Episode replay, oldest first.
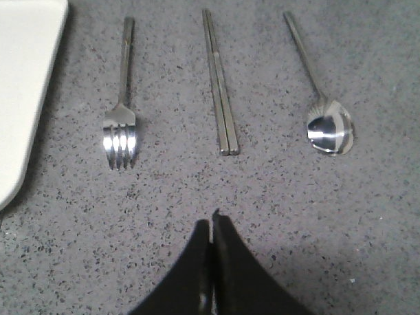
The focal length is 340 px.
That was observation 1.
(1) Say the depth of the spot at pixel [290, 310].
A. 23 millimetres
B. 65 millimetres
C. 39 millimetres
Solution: B
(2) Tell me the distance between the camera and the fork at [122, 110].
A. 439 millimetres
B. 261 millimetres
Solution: B
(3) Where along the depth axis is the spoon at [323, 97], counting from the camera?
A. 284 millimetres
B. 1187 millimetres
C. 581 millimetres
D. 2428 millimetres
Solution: A
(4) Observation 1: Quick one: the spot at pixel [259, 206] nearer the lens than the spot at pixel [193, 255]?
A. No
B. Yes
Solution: A
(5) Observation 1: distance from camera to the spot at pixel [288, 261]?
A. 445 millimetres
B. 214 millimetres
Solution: B
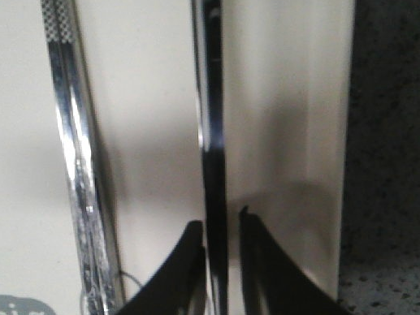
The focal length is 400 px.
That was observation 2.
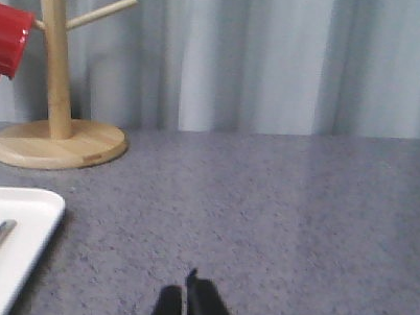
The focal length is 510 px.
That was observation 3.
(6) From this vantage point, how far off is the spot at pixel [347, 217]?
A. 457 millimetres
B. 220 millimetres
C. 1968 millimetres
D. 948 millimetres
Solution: A
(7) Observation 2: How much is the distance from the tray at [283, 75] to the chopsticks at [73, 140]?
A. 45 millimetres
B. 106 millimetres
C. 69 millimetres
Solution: C
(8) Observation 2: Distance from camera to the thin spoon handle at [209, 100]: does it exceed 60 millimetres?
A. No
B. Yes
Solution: B
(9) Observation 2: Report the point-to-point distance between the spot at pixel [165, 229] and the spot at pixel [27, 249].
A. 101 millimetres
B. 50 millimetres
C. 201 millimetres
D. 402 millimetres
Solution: B
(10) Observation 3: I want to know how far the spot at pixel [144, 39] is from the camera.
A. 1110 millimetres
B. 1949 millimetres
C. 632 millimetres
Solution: C
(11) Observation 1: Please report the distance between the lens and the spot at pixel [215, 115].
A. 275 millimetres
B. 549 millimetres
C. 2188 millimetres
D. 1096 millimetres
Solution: A
